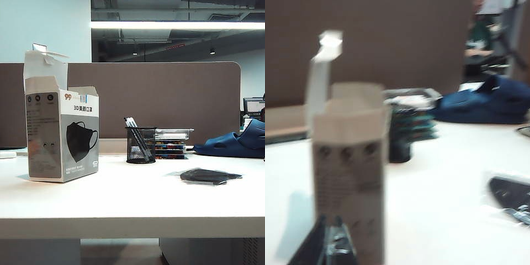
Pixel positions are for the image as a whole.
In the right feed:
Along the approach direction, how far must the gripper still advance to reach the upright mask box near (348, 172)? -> Approximately 17.0 cm.
